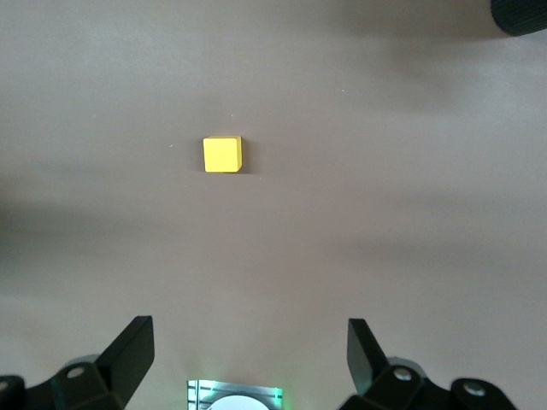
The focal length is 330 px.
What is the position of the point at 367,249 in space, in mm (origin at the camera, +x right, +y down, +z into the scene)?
(160, 75, 573)

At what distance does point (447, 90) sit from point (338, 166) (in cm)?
19.6

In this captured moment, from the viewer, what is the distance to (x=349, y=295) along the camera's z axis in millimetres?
600

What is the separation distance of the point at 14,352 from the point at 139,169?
1.632 ft

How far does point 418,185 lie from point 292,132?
0.221m

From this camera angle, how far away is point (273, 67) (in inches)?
19.47

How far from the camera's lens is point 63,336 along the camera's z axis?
0.663m

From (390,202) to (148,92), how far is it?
42.5cm

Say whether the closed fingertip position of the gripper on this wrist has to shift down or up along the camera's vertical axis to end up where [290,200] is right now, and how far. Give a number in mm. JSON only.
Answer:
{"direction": "up", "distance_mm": 70}

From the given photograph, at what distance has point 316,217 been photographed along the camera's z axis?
0.561 m

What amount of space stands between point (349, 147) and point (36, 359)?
75.8 centimetres

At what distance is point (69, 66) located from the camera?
0.509 meters

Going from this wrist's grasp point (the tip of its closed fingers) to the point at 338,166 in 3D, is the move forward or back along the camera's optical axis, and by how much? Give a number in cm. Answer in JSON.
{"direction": "forward", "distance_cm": 36.9}

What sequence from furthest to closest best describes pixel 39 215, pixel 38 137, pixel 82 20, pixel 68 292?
pixel 68 292 > pixel 39 215 > pixel 38 137 > pixel 82 20

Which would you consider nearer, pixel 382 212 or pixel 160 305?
pixel 382 212

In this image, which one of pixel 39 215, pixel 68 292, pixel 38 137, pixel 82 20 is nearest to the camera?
pixel 82 20

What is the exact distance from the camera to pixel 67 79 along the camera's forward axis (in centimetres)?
51.5

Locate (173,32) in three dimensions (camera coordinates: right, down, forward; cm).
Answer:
(-15.2, -25.8, 48.7)

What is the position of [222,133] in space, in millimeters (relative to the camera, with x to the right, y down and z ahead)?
(-85, -116, 527)

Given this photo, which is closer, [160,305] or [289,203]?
[289,203]

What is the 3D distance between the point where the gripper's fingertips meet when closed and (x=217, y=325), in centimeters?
51.1

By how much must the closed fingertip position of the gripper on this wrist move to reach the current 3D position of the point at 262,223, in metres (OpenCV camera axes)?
(-0.011, -0.031, 0.405)

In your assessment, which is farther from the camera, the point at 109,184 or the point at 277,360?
the point at 277,360

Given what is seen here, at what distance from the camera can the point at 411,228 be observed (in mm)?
557

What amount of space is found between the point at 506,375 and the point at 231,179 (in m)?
0.644

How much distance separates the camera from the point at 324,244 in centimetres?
57.4

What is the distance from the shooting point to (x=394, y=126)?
51.0 centimetres
